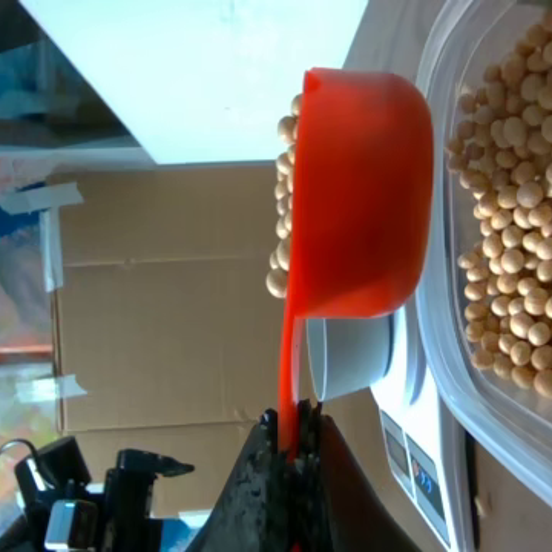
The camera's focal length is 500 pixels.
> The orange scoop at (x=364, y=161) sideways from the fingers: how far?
17 mm to the right, more or less.
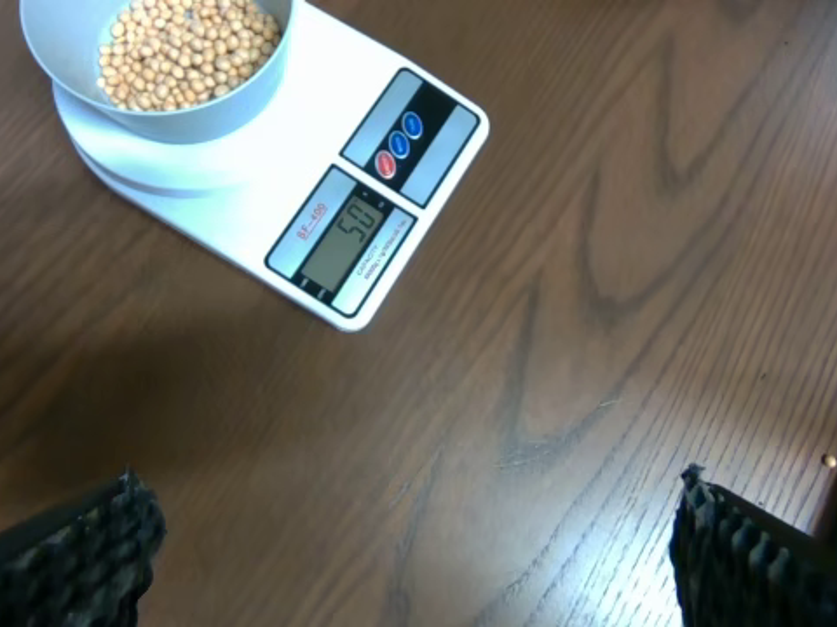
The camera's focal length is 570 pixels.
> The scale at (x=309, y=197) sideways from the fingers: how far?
59 mm to the left, more or less.
